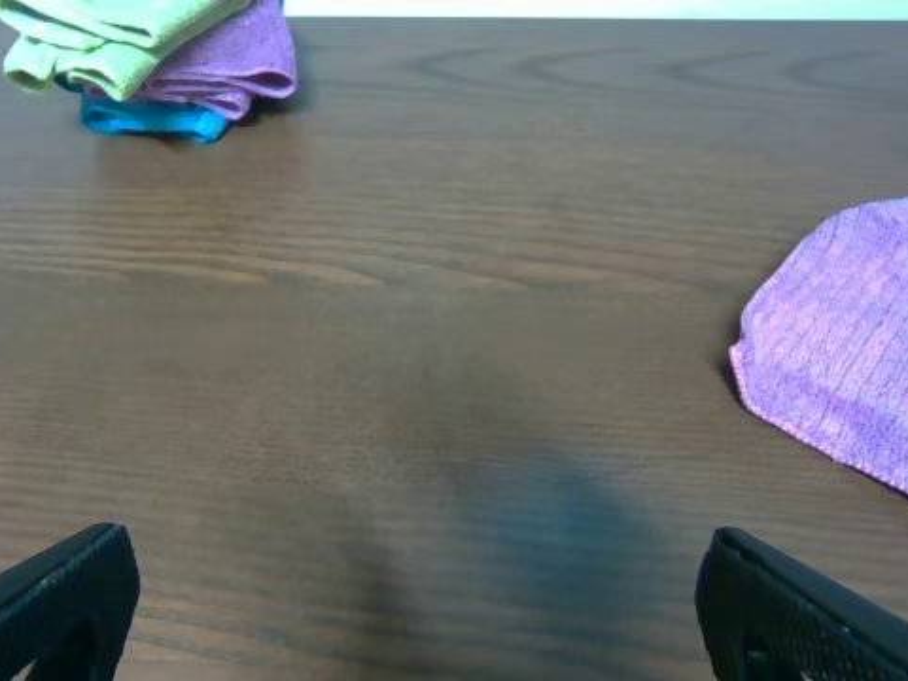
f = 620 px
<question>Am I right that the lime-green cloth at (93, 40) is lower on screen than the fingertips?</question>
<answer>No.</answer>
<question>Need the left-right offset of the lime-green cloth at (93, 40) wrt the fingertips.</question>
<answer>Something like 176 mm to the left.</answer>
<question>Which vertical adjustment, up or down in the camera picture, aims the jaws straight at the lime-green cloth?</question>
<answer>Shift up.</answer>
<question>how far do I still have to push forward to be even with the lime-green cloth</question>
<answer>Close to 304 mm.</answer>
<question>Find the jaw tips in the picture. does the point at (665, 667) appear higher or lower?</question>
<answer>The point at (665, 667) is lower in the picture.</answer>
